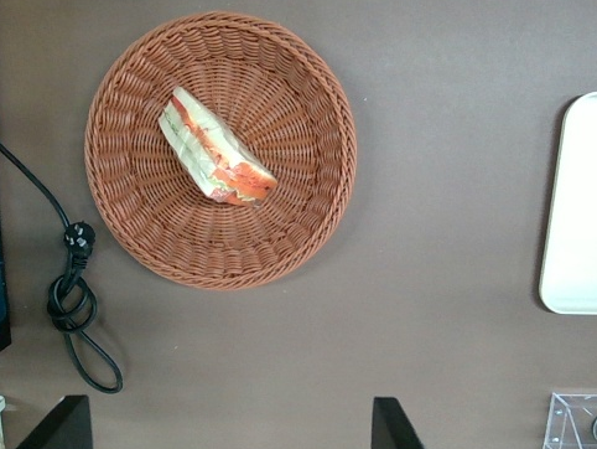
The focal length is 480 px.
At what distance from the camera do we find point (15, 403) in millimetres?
610

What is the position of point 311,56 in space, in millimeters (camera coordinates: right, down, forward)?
(13, -172, 506)

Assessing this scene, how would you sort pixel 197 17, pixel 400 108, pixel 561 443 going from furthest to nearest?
pixel 561 443, pixel 400 108, pixel 197 17

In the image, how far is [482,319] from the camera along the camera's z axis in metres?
0.618

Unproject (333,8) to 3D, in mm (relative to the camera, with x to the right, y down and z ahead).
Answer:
(39, -241, 553)

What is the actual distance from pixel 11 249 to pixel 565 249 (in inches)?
26.95

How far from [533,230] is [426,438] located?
1.003ft

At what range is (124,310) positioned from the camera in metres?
0.596

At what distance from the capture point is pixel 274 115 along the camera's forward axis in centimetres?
55.1

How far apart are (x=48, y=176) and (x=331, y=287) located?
0.370 metres

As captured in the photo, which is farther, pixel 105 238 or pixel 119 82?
pixel 105 238

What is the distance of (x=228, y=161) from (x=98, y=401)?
393 millimetres

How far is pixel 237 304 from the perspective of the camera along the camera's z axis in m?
0.601

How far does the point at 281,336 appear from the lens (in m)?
0.611

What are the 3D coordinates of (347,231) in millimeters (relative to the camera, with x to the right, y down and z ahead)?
(59, 9, 593)

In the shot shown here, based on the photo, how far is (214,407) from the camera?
24.51 inches

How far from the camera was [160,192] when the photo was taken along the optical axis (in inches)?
22.17

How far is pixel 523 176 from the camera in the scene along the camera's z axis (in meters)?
0.592

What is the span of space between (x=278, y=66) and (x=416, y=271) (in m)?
0.295

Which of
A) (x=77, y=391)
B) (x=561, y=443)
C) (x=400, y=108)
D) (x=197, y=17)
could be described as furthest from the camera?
(x=561, y=443)

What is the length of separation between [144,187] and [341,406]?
37.8 centimetres

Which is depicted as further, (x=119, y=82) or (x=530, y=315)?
(x=530, y=315)
